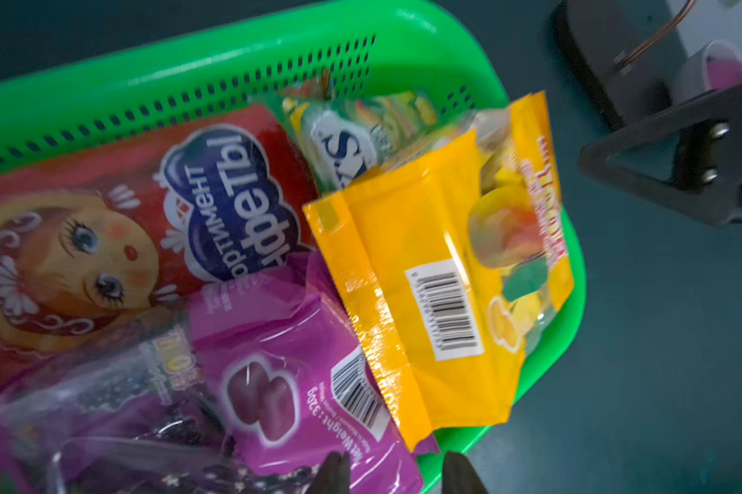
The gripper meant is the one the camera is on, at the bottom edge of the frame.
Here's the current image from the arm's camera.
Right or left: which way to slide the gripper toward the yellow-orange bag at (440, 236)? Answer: right
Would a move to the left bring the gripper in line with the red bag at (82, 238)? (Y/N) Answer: Y
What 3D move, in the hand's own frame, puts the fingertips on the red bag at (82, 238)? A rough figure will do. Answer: 0.14 m to the left / 0.04 m up / 0.07 m forward
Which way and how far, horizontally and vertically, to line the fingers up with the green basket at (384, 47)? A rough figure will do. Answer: 0.01 m to the left / 0.12 m up
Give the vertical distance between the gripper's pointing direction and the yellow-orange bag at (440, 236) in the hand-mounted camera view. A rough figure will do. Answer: 0.04 m up
